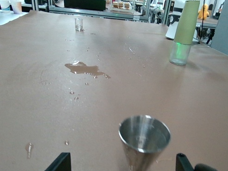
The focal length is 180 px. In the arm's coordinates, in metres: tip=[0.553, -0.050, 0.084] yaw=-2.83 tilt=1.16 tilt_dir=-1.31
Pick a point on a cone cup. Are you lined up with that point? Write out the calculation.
Cone cup: at (144, 142)
Going straight down, the gripper lands at: (123, 163)
Offset right in the image ~ 0.019 m
Offset up in the image ~ 0.021 m
Image right, in the arm's axes = (cos(yaw), sin(yaw)) = (cos(-2.83), sin(-2.83)) = (-0.952, -0.307)
Image up, in the arm's axes = (-sin(yaw), cos(yaw)) = (0.307, -0.952)
Move = offset right * image right + offset up * image up = 0.019 * (-0.952, -0.307) + 0.021 * (0.307, -0.952) = (-0.012, -0.026) m
Goal = tip + move = (0.553, -0.050) + (-0.012, -0.026) = (0.541, -0.076) m
Length of the move = sqrt((-0.012)**2 + (-0.026)**2) = 0.029 m
Lined up (within 0.02 m)? 0.029 >= 0.02, so no
